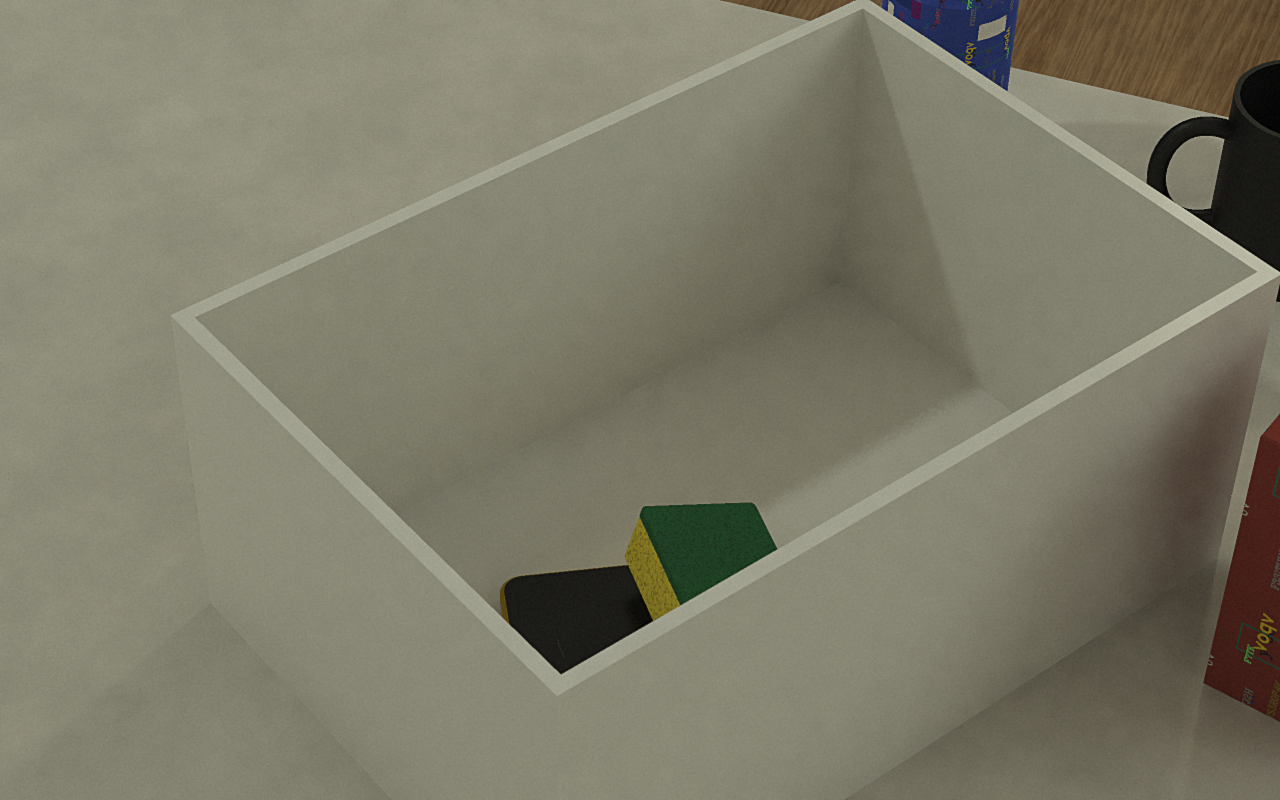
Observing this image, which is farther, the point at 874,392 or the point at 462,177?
the point at 462,177

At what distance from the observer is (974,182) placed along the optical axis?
1.241m

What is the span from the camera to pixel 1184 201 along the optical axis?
1.423 metres

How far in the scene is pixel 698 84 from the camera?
3.957ft

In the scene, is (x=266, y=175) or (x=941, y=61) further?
(x=266, y=175)

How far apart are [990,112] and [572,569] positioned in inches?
11.09

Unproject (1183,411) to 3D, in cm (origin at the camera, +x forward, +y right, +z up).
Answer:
(112.3, 22.9, -0.5)

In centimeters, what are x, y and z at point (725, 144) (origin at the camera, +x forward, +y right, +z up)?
(124.3, 4.0, 11.9)

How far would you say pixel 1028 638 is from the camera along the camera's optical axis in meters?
1.146

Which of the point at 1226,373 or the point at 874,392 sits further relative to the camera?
the point at 874,392

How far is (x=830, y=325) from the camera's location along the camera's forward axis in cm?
134.0

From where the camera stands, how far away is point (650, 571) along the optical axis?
45.64 inches

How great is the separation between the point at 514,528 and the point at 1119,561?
10.87 inches

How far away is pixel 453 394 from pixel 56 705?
22.4 cm

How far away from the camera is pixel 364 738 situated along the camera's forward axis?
1.110 m

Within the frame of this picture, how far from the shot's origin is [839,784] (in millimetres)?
1108

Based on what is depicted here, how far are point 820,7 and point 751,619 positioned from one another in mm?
1902
